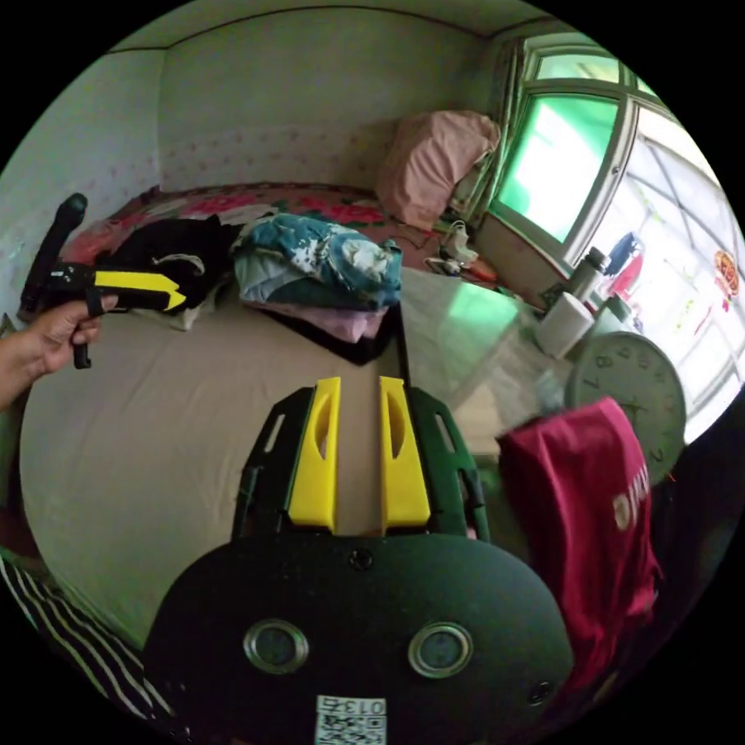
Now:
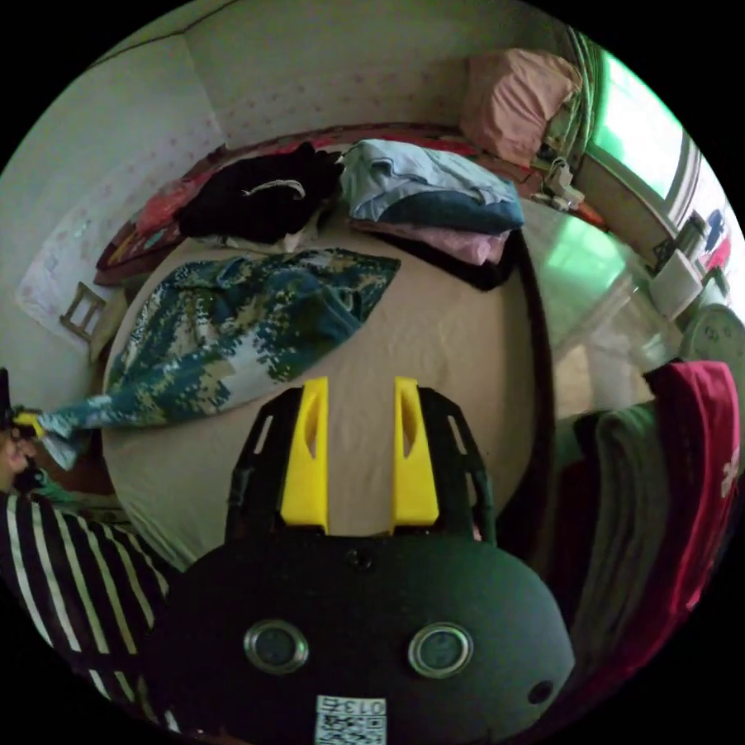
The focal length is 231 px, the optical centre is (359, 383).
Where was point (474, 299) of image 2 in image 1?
[350, 373]
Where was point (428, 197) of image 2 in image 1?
[309, 282]
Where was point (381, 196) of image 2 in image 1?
[267, 281]
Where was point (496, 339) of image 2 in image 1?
[366, 410]
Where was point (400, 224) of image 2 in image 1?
[286, 304]
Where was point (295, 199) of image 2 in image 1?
[195, 275]
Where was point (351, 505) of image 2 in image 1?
hidden
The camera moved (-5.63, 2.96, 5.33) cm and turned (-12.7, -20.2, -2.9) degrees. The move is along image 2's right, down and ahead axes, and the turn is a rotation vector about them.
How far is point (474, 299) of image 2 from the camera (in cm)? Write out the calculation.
Same point in image 1: (350, 373)
Lens distortion: too large to triangulate
Estimated depth ≈ 32.2 cm
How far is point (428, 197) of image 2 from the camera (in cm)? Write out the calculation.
Same point in image 1: (309, 282)
Lens distortion: too large to triangulate
Estimated depth ≈ 27.6 cm
